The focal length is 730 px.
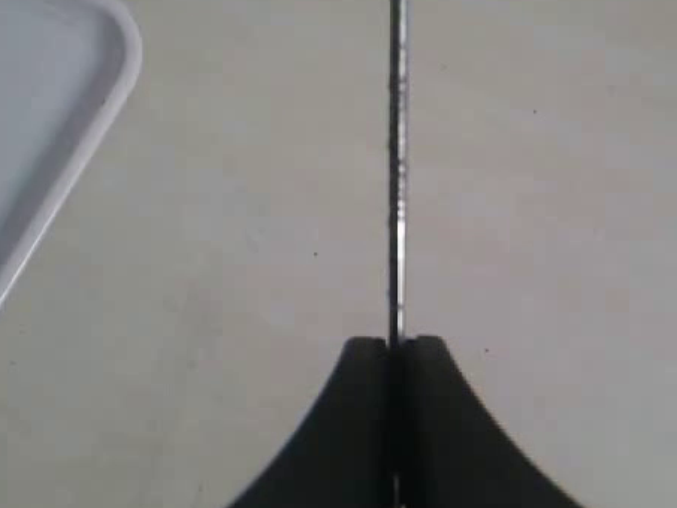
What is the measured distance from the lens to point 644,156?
30.6 cm

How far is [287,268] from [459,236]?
2.77 inches

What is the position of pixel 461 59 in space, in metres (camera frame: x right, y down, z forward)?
(0.053, -0.085, 0.311)

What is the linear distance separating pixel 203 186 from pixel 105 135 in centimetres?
4.4

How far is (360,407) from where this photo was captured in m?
0.094

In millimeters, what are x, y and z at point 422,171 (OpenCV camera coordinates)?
(35, -34, 302)

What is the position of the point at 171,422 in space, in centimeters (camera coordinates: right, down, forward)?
(-6.1, 6.1, 28.3)

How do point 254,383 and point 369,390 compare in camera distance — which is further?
point 254,383

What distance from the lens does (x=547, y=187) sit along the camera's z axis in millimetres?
303

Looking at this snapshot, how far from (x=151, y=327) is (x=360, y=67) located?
13.5cm

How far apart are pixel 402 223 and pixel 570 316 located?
7.7cm

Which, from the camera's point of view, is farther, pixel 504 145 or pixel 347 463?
pixel 504 145

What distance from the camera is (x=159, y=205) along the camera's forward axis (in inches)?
11.65

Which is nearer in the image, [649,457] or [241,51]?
[649,457]

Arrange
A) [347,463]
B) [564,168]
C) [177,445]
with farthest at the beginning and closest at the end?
[564,168] > [177,445] > [347,463]

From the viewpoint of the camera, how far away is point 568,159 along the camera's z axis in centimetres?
30.5

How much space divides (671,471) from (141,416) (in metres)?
0.201

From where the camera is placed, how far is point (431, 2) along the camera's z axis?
0.315 m

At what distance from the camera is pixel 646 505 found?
0.929 feet

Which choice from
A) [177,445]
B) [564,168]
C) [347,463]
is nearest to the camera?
[347,463]

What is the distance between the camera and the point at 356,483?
7.8 cm

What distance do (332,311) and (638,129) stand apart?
15.3 centimetres

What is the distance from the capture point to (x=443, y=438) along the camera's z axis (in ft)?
0.285
